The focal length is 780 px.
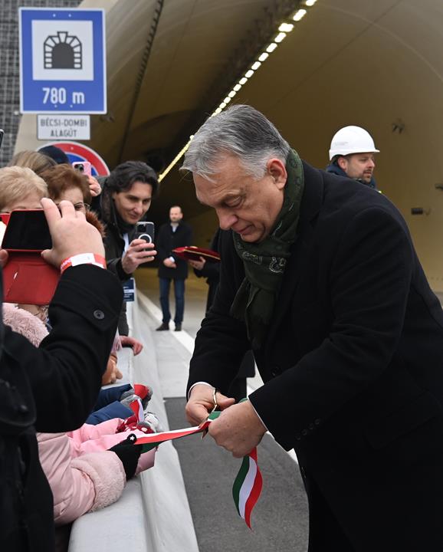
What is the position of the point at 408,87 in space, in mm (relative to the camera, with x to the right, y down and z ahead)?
(4156, -4190, 17438)

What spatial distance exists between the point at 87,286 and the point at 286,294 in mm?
890

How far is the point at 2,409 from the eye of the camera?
5.34ft

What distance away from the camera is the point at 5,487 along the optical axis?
66.8 inches

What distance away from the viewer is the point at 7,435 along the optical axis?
168 cm

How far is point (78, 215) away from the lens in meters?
2.12

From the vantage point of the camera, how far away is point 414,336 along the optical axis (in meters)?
2.62

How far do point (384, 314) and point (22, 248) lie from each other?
1100 millimetres

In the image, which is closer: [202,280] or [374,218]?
[374,218]

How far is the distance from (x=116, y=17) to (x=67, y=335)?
41.3 feet

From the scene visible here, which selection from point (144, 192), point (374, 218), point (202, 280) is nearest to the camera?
point (374, 218)

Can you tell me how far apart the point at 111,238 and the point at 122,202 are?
11.4 inches

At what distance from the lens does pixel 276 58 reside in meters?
20.9

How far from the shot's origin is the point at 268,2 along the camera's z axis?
57.2 ft

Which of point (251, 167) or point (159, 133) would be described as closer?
point (251, 167)

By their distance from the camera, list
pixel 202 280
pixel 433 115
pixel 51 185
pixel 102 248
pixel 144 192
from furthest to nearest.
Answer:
pixel 202 280 → pixel 433 115 → pixel 144 192 → pixel 51 185 → pixel 102 248

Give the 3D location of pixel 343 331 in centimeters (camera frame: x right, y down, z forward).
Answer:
(38, 17, 244)

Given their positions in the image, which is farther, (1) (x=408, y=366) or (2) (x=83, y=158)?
(2) (x=83, y=158)

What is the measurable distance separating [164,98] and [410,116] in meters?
11.2

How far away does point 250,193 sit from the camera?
2.58 metres

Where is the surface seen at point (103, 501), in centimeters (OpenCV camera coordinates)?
(-46, 88, 307)

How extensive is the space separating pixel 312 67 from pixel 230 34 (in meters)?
2.48

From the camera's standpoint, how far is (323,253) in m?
2.55
